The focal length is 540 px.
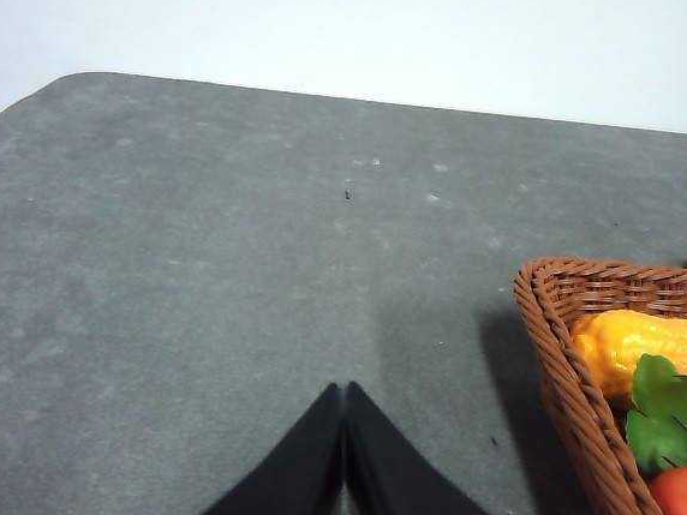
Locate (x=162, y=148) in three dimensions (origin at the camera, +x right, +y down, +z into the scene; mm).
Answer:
(-174, -105, 531)

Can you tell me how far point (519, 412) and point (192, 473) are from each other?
0.550 ft

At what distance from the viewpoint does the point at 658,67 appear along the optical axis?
2.336ft

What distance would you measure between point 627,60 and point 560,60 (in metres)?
0.09

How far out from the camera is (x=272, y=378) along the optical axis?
29.2 centimetres

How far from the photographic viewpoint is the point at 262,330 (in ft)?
1.06

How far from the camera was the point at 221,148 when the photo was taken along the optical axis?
1.794 feet

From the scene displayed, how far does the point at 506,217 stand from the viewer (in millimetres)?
482

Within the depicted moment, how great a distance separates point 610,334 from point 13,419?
0.918 ft

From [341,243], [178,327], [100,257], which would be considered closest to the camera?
[178,327]

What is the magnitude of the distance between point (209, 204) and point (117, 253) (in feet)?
0.31

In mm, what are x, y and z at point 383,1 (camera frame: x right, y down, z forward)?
(49, -310, 668)

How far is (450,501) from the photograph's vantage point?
0.08m

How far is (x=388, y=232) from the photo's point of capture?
1.441 feet

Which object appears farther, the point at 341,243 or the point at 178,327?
the point at 341,243

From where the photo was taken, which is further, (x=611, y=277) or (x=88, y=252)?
(x=88, y=252)

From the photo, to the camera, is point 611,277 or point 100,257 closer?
point 611,277

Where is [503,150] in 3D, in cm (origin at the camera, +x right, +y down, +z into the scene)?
(18.3, -12.2, 62.5)

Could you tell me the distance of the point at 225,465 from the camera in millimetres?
244

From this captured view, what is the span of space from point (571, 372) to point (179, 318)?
0.710ft

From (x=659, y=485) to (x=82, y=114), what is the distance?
59.7cm

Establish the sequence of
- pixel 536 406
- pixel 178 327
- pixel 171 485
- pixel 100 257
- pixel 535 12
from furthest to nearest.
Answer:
pixel 535 12
pixel 100 257
pixel 178 327
pixel 536 406
pixel 171 485

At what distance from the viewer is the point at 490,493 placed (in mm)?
245
